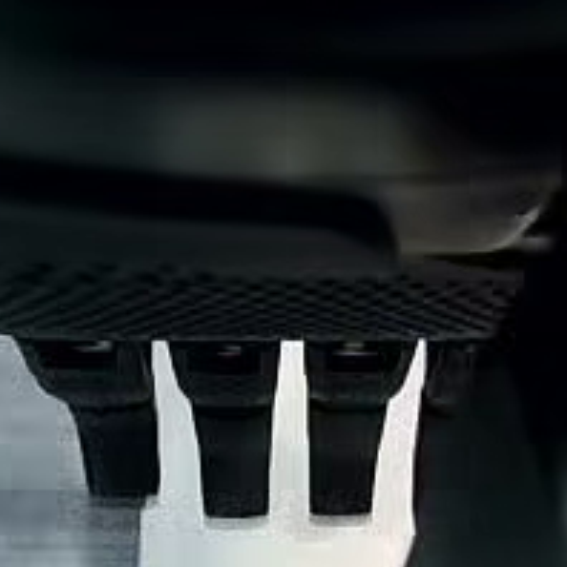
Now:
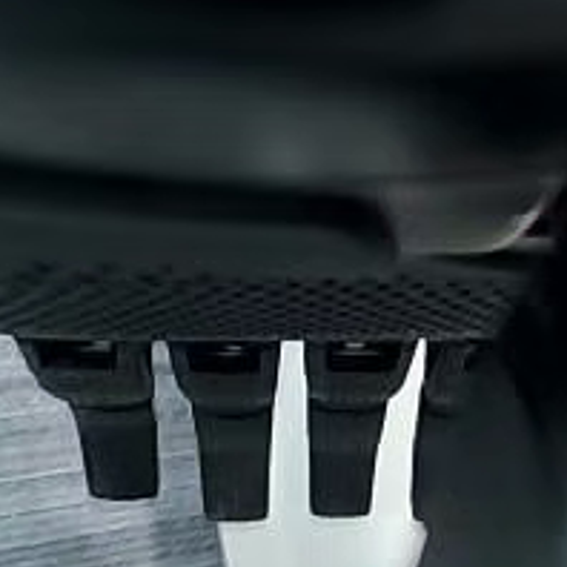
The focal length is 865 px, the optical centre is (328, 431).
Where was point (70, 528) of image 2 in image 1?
[0, 482]
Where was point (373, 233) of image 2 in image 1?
on the gripper
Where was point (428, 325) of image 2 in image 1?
on the gripper
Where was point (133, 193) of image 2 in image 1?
on the gripper
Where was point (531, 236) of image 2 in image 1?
on the gripper
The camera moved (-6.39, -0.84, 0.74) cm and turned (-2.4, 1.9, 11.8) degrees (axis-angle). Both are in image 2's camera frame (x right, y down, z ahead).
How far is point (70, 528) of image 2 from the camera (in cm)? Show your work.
In image 1: (0, 482)
Lens distortion: small
Corrected for the turn = (0, 482) rotated by (2.4, -1.9, -11.8) degrees = (-18, 516)
Disparity in x = -18 − 70 = -88 px
Pixels from centre = -18 − 328 = -346 px
Depth = (focal length × move right − pixels from centre × move ahead) / disparity = (865 × (-6.39) − (-346) × 0.74) / (-88) = (-5527.35 − (-256.04)) / (-88) = -5271.31 / (-88) = 59.9 cm
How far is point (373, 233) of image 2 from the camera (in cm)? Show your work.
In image 1: it moves with the camera, so can't triangulate
Depth ≈ 6.9 cm
